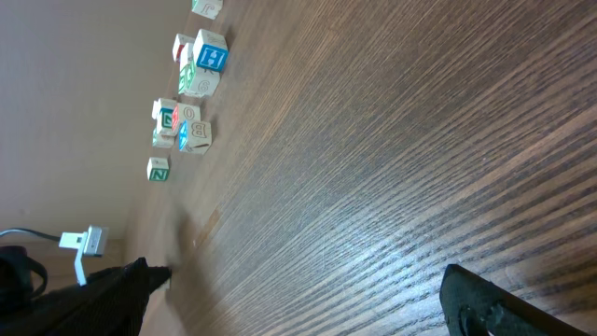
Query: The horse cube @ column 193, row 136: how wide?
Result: 3.6 cm
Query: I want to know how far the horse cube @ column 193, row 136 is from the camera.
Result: 34.7 cm
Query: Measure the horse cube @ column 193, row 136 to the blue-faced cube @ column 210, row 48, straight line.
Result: 10.0 cm
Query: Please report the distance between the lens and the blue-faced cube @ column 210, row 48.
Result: 33.1 cm
